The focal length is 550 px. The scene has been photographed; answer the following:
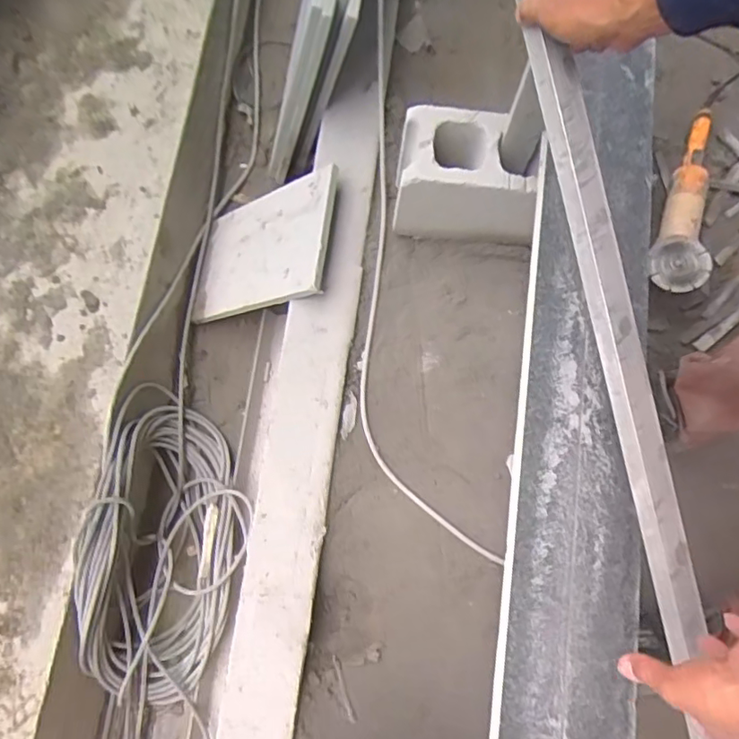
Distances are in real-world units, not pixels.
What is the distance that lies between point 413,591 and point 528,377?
415 millimetres

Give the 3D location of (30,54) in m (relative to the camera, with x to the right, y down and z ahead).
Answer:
(-0.738, -0.686, 1.204)

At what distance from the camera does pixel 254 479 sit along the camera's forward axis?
1.108 meters

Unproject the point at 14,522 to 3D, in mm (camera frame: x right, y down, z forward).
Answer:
(-620, 267, 967)

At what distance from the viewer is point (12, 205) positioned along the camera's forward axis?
3.653ft

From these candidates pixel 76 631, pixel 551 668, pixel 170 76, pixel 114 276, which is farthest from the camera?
pixel 170 76

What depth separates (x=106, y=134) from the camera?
3.749 ft

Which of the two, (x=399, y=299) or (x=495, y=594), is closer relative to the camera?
(x=495, y=594)

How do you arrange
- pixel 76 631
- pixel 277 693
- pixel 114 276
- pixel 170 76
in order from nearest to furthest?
pixel 277 693 < pixel 76 631 < pixel 114 276 < pixel 170 76

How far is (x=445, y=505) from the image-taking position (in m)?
0.957

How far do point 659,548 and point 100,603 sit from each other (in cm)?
93.3

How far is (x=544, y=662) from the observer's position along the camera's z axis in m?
0.698

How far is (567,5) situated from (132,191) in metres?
0.891

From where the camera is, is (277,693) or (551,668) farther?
(277,693)

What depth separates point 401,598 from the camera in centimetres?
92.5

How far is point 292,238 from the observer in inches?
40.35

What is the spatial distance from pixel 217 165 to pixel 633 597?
47.10 inches

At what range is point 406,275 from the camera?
1064 mm

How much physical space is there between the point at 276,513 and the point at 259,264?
0.473 meters

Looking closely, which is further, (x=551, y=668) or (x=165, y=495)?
(x=165, y=495)

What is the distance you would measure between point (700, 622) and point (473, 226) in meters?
0.692

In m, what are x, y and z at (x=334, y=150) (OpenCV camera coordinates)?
(-0.064, -0.408, 1.030)

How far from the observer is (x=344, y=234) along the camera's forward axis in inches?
40.58
